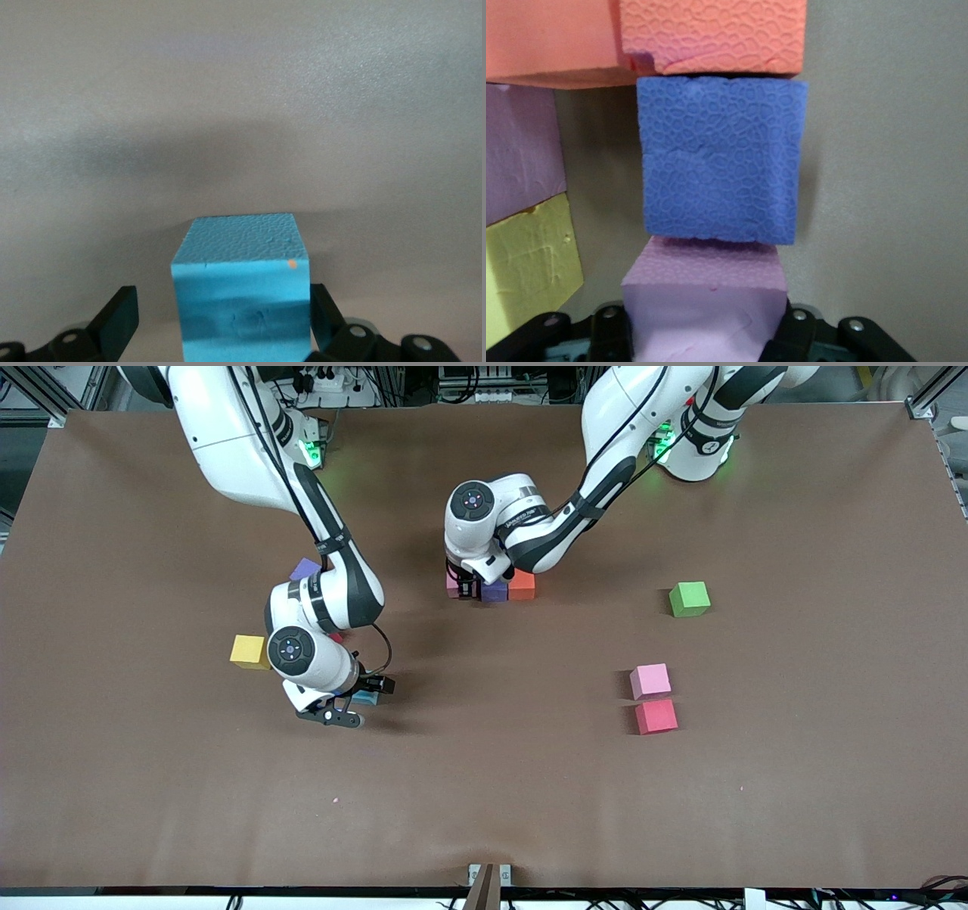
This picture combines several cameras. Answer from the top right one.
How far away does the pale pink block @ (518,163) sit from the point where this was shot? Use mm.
146 mm.

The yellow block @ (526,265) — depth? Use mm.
151 mm.

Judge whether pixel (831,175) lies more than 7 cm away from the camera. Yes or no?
Yes.

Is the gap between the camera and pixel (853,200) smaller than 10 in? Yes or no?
Yes.

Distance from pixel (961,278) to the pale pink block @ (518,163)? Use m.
0.240 m.

